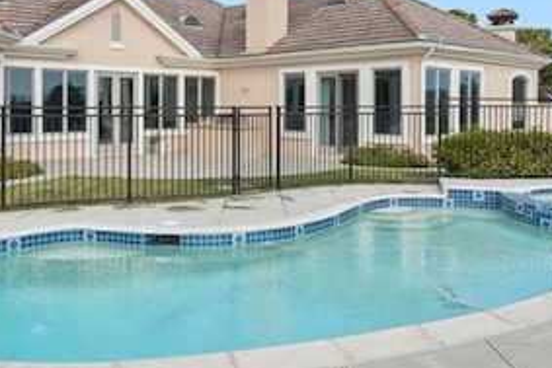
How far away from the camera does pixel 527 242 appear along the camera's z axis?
30.2 feet

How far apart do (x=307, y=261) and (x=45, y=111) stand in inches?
186

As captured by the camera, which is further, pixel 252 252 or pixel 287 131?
pixel 287 131

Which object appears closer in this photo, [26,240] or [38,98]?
[26,240]

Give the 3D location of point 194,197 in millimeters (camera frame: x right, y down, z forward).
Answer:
(-1433, 215, 10801)

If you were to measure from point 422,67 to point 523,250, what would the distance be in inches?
341

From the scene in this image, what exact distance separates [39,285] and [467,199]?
7.82 meters

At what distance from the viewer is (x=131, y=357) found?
16.6 ft

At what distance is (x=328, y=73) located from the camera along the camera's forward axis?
18261mm

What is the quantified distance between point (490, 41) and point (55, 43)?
13.2 m

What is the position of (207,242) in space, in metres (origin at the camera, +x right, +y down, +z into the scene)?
(-0.89, 0.73, 8.07)

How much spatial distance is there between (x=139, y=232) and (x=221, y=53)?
14187 millimetres

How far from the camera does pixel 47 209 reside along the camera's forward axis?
30.7 feet

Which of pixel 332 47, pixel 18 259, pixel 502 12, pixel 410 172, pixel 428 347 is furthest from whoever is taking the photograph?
pixel 502 12

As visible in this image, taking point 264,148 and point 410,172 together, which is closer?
point 410,172

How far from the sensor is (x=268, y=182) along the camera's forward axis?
12.6m

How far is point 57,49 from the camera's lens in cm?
1627

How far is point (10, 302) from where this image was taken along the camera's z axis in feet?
20.3

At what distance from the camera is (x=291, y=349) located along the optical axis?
410 cm

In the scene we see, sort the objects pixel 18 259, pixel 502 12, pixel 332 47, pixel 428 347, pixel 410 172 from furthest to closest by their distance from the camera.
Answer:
pixel 502 12 → pixel 332 47 → pixel 410 172 → pixel 18 259 → pixel 428 347

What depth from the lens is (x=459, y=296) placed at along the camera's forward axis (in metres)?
6.79

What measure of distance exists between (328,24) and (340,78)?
78.1 inches

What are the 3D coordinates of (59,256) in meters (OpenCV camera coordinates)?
(-2.70, 0.88, 7.74)
